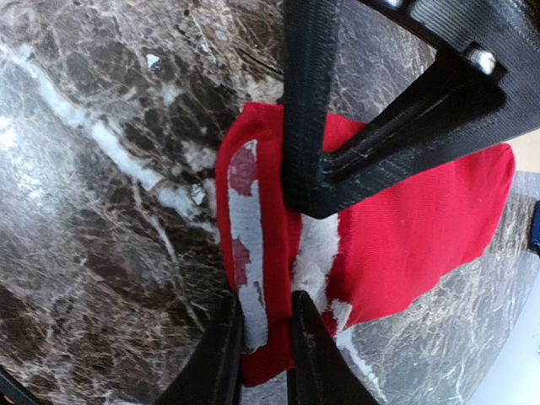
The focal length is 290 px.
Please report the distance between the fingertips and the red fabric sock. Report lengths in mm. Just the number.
45
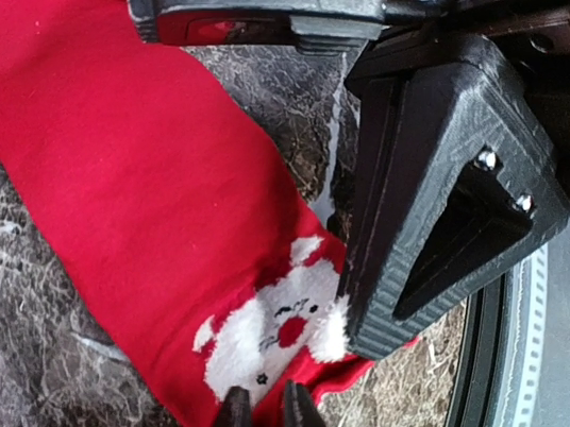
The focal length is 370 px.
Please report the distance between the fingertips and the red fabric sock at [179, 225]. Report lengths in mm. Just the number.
55
